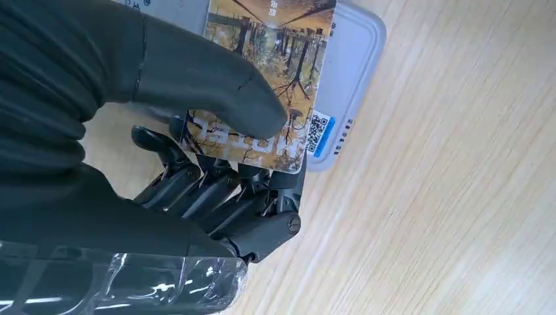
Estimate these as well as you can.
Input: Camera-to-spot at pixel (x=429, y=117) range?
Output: The camera is 16.9 centimetres from the spot at pixel (x=429, y=117).
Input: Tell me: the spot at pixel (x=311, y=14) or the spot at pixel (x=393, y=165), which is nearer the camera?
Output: the spot at pixel (x=311, y=14)
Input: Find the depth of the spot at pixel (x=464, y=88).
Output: Looks like 16.6 centimetres.
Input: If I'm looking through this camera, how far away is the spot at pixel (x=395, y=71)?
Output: I'd say 15.7 centimetres.
